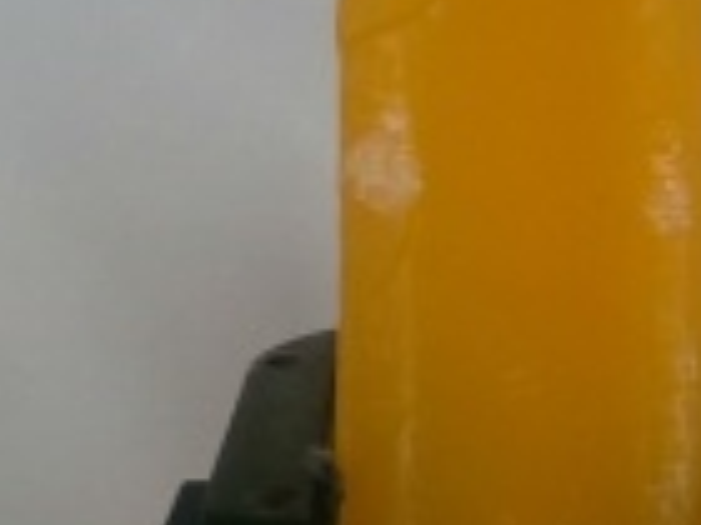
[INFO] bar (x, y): x=533, y=412
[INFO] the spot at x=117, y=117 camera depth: 22.3 cm
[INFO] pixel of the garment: not in this picture
